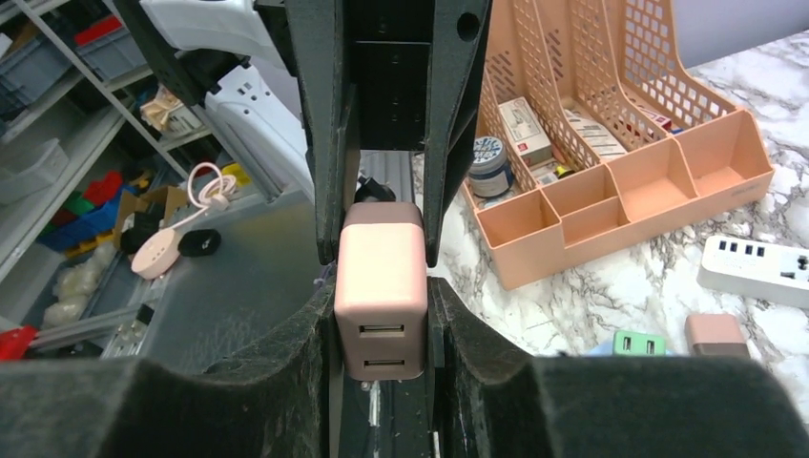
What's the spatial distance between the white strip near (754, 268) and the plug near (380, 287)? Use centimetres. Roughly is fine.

Around 46 cm.

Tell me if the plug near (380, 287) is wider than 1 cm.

Yep.

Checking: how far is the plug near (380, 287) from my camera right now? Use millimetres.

Around 109 mm.

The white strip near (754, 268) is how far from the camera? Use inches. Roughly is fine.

Around 16 in.

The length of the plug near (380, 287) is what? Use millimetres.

Around 56 mm.

